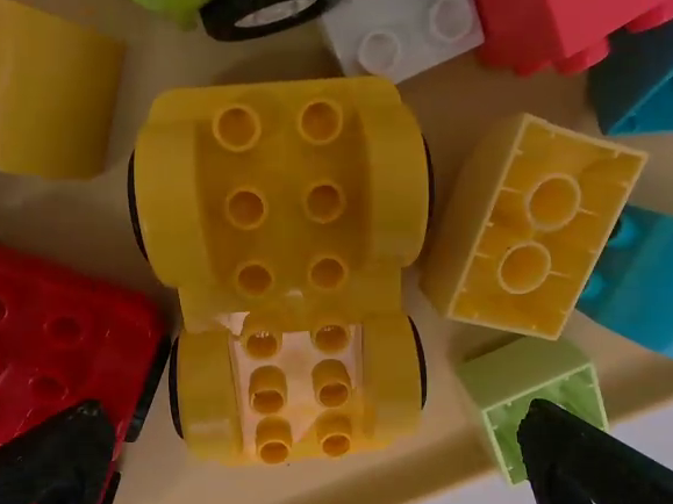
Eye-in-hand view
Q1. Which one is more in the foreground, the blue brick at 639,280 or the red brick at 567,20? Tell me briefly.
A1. That would be the red brick.

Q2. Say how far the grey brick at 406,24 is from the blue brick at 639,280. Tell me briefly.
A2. Best guess: 8.7 centimeters.

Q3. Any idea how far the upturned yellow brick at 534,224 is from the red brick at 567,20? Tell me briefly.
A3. ~4.2 centimeters

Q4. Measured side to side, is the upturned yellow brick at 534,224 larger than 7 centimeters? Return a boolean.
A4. false

